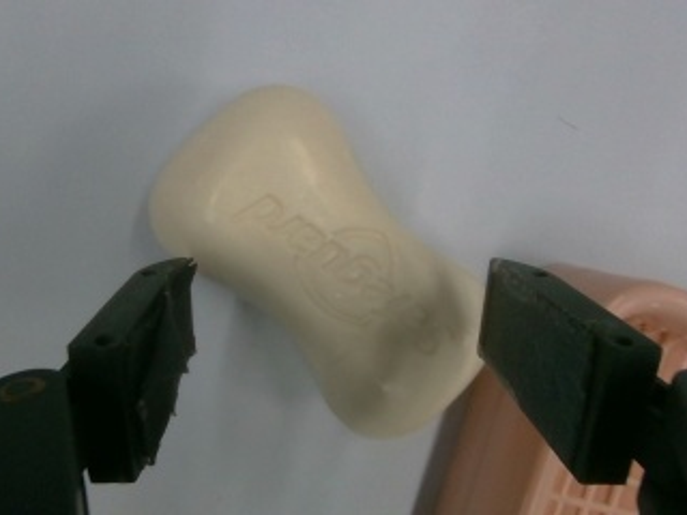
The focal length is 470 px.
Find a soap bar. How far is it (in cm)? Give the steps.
Location: (327, 267)
Endpoints: (198, 130), (459, 391)
Apparent size = sqrt((459 - 198)^2 + (391 - 130)^2) = 369 px
True size ≈ 9.9 cm
Distance from the camera = focal length * true size / apparent size = 470 * 9.9 / 369 = 12.6 cm
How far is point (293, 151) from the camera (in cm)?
11.8
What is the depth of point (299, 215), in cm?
11.8
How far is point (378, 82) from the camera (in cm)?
13.2
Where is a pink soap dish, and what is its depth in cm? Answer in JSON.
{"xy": [516, 453], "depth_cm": 12.4}
